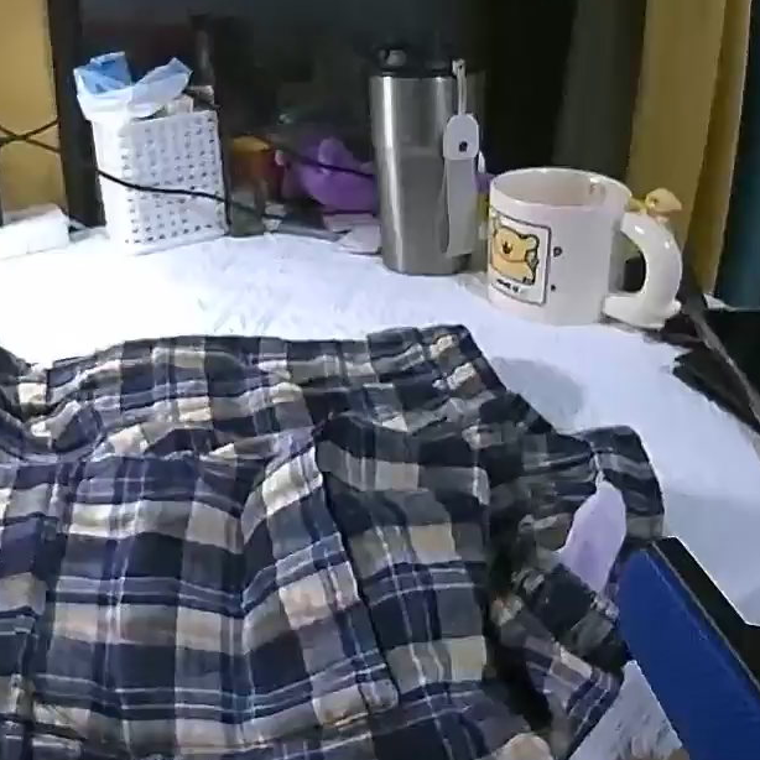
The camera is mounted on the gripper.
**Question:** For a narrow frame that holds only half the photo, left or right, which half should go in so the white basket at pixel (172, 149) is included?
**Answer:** left

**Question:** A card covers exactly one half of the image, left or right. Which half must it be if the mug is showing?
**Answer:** left

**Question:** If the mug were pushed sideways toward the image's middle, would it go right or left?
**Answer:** left

